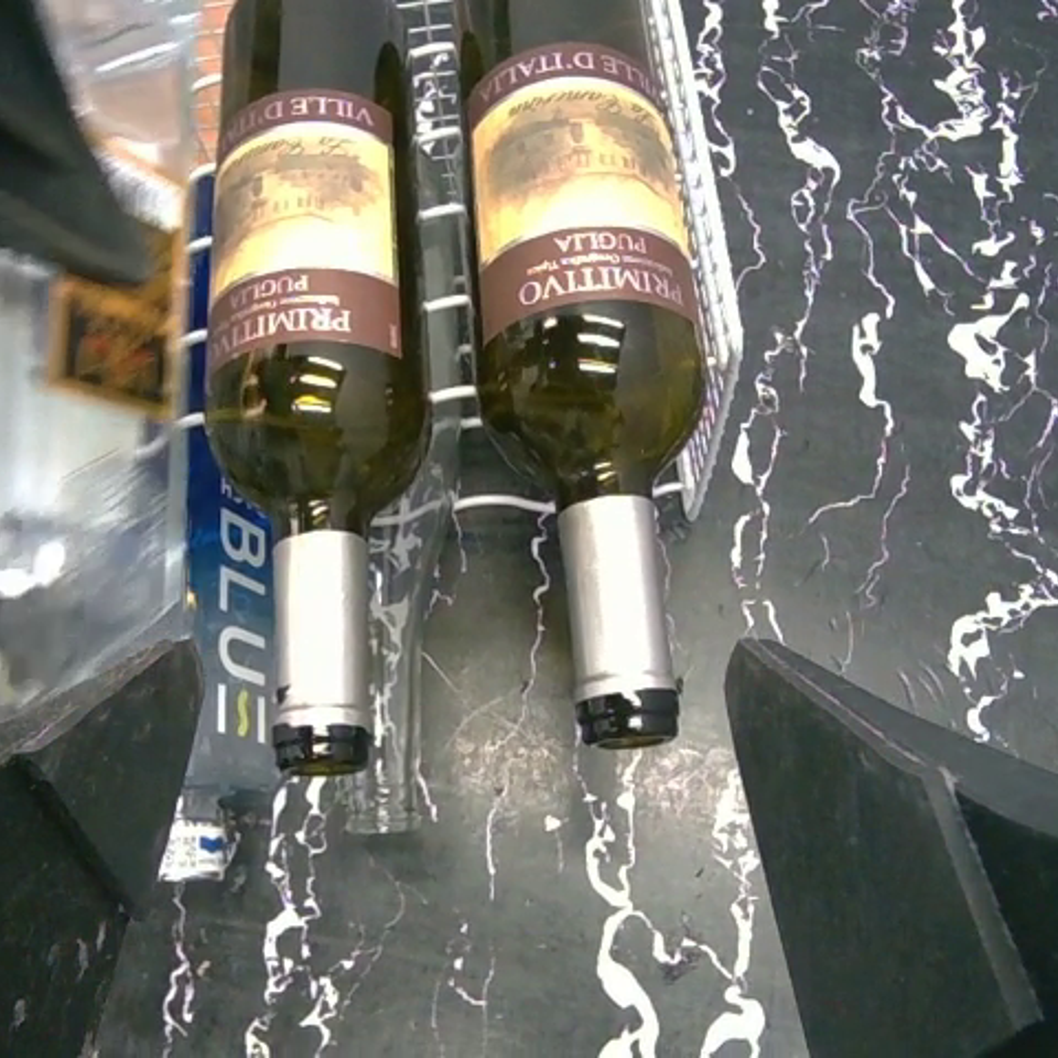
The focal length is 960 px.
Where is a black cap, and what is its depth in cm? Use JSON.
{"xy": [631, 717], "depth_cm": 25.8}
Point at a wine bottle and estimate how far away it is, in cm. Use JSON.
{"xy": [318, 413], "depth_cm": 28.5}
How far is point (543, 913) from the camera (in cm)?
38.2
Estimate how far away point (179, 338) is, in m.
0.306
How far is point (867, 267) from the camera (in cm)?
48.2
